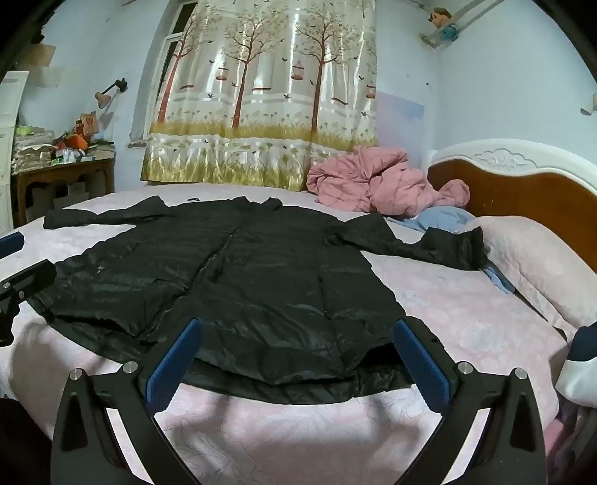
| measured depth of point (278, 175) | 55.2 inches. |
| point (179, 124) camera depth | 46.5 inches. |
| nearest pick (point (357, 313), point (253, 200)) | Point (357, 313). |
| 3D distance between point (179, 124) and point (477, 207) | 71.3 inches. |
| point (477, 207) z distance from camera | 35.3 inches. |
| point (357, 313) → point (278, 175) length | 51.8 inches. |
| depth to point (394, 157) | 41.2 inches. |
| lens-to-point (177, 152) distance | 49.2 inches. |
